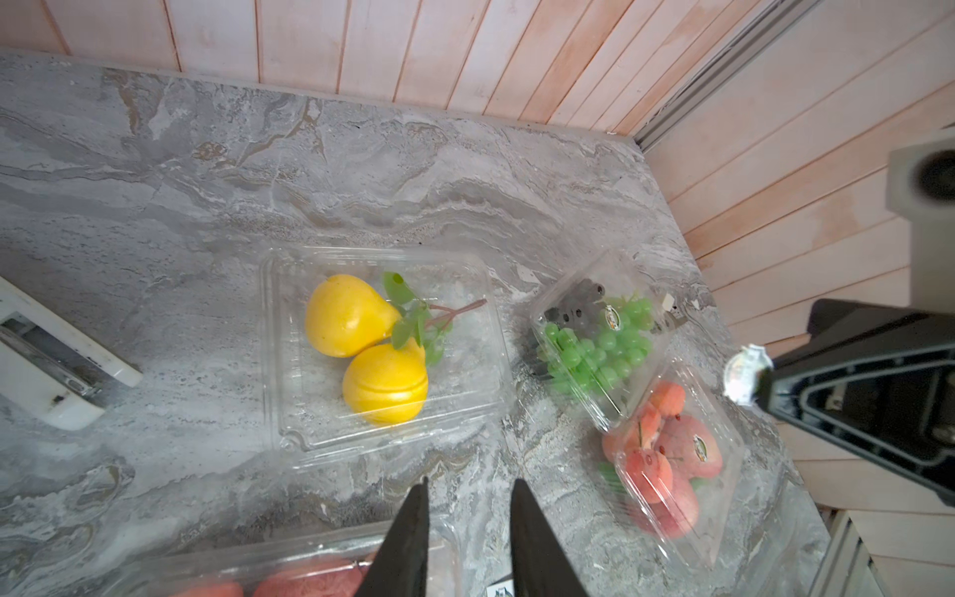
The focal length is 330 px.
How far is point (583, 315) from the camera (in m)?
0.33
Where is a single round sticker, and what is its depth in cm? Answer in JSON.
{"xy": [745, 374], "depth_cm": 14.4}
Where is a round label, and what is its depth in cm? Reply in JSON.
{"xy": [701, 448], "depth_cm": 32.6}
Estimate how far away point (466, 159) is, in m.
0.42
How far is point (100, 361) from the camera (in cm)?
18.7
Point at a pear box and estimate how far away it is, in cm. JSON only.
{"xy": [385, 351], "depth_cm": 23.5}
